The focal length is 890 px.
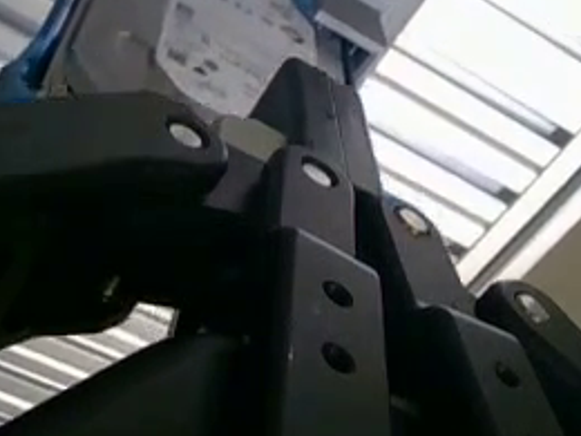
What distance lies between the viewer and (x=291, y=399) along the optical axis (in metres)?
0.075

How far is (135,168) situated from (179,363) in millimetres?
26

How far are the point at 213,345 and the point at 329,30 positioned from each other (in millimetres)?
268

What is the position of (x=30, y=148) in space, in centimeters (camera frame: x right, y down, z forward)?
(-2.8, -0.7, 9.3)

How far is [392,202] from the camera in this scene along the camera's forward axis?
12.7cm

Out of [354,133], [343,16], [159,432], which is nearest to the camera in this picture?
[159,432]

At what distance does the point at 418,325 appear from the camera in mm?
103

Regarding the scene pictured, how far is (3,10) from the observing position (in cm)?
36.8

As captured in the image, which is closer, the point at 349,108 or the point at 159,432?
the point at 159,432

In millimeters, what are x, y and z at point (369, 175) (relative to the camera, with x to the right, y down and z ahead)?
(12, -6, 133)

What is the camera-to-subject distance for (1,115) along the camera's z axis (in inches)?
3.77

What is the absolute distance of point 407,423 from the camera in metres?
0.095

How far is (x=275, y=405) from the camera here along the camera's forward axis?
0.243ft

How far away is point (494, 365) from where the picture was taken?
9.4 cm

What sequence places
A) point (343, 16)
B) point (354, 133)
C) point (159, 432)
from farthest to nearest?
1. point (343, 16)
2. point (354, 133)
3. point (159, 432)

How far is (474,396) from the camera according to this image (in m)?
0.088

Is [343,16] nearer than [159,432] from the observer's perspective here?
No

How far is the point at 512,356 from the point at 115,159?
0.160ft

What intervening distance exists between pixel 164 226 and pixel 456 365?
0.126ft

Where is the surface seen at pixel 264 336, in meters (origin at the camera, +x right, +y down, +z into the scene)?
(-0.002, 0.011, 0.084)
